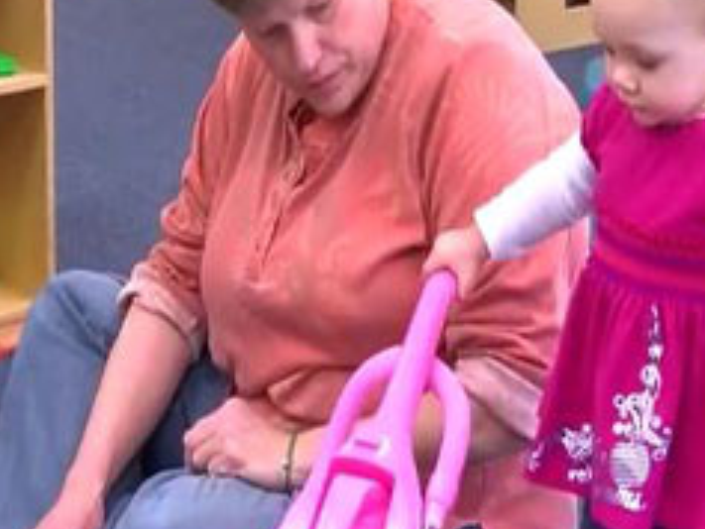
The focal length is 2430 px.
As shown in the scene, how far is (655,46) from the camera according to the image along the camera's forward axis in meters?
1.97

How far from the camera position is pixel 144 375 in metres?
2.58

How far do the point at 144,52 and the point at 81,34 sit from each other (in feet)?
0.68

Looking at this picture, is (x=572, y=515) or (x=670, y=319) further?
(x=572, y=515)

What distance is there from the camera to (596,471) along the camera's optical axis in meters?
2.11

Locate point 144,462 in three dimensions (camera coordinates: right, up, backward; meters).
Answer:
(-0.23, -0.22, -2.69)

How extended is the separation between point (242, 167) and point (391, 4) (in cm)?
26

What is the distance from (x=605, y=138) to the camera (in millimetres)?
2106

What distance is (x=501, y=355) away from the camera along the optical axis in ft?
7.62

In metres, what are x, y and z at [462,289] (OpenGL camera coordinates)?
(0.10, -0.02, -2.14)

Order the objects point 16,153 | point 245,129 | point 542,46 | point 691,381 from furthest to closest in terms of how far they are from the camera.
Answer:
point 542,46 → point 16,153 → point 245,129 → point 691,381

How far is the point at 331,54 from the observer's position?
7.41 ft

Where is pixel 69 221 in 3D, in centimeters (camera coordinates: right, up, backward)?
(-46, 7, -397)

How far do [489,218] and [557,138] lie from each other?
0.79 ft

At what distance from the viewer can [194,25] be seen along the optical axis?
5.29m

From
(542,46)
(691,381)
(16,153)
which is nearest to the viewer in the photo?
(691,381)

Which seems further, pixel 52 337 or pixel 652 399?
pixel 52 337

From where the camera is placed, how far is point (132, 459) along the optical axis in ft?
8.60

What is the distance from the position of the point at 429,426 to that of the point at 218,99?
472 millimetres

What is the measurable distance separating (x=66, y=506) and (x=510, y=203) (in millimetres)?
649

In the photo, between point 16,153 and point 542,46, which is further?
point 542,46

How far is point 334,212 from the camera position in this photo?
7.94 ft

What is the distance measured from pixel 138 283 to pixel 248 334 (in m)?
0.19
